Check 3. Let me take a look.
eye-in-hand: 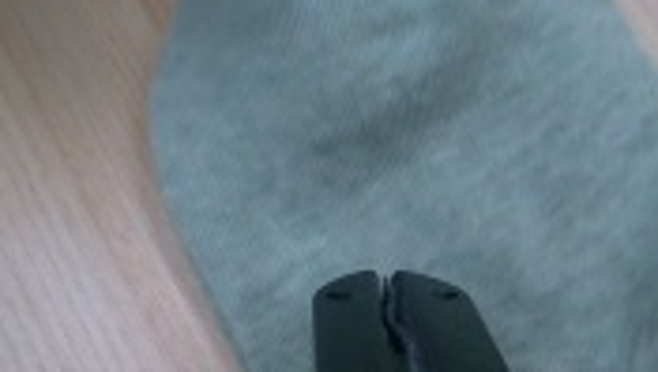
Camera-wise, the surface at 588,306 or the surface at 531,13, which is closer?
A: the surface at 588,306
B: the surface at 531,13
A: the surface at 588,306
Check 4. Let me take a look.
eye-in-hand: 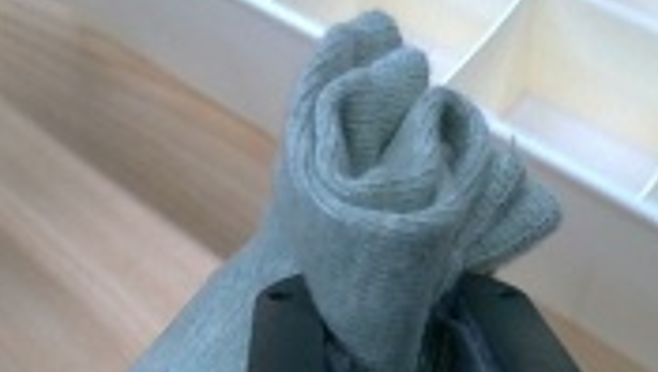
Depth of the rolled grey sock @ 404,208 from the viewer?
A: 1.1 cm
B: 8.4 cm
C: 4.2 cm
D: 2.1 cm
B: 8.4 cm
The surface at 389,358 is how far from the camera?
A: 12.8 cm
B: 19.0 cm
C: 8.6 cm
C: 8.6 cm
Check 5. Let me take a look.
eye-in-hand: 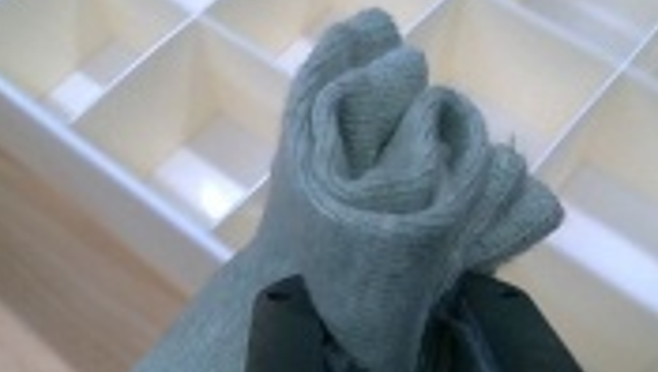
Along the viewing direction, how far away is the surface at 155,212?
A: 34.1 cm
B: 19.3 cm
B: 19.3 cm
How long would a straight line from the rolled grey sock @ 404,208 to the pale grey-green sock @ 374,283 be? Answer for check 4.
0.8 cm.
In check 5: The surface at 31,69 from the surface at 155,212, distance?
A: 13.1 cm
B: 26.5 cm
A: 13.1 cm
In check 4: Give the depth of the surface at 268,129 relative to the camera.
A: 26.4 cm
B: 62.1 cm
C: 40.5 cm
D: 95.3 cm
A: 26.4 cm
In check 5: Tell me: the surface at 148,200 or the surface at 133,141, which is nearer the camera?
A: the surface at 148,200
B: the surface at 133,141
A: the surface at 148,200
